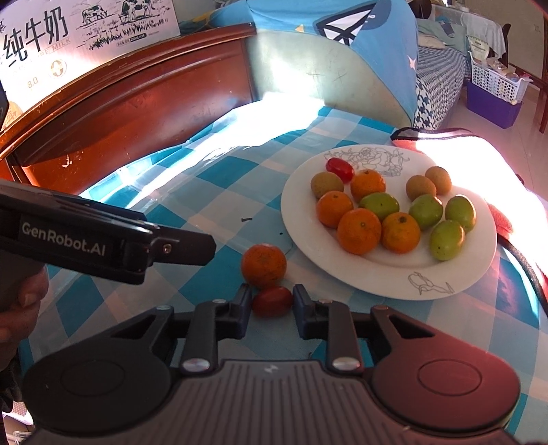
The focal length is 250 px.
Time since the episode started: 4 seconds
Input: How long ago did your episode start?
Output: 4 seconds ago
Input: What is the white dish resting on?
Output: The white dish is on a blue checkered cloth.
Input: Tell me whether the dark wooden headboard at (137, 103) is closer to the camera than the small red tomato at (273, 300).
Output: no
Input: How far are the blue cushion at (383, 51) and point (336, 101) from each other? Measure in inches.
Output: A string stretched from the blue cushion at (383, 51) to point (336, 101) would measure 5.2 inches.
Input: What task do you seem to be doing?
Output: Picking up small round produce
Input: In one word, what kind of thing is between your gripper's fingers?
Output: Fruit
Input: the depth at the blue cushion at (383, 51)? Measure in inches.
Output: The range from the camera to the blue cushion at (383, 51) is 10.7 inches.
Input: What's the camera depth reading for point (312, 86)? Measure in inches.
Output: From the lens, point (312, 86) is about 15.6 inches away.
